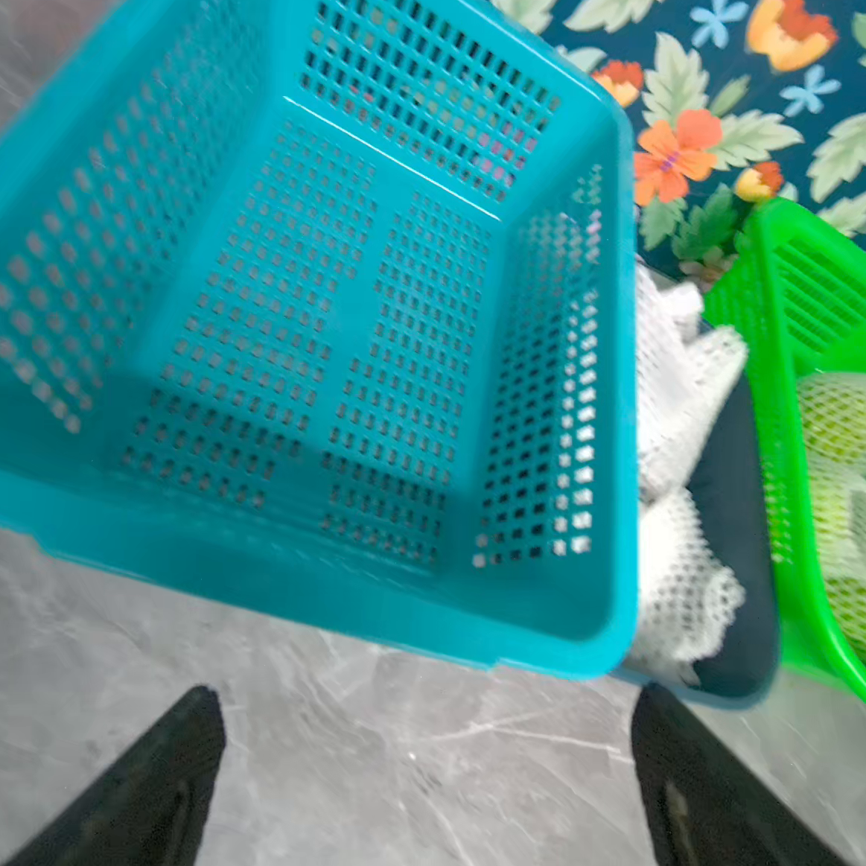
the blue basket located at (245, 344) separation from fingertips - 9.0 inches
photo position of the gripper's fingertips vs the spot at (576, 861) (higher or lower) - higher
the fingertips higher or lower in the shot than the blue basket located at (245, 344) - lower
